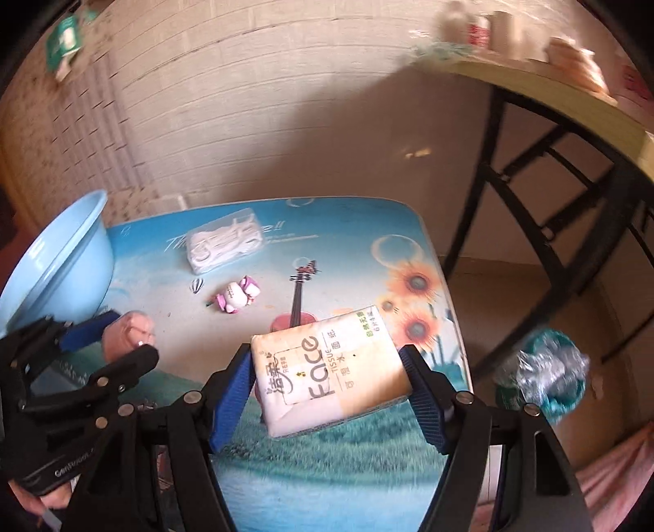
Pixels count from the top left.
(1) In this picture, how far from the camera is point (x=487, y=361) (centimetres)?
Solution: approximately 44.5 cm
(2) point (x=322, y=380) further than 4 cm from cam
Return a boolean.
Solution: true
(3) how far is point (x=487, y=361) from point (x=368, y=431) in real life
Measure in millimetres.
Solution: approximately 460 mm
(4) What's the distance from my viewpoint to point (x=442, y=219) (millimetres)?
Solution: approximately 749 mm
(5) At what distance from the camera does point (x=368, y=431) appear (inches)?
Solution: approximately 5.2 in
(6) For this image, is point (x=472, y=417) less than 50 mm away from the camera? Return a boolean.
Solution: false
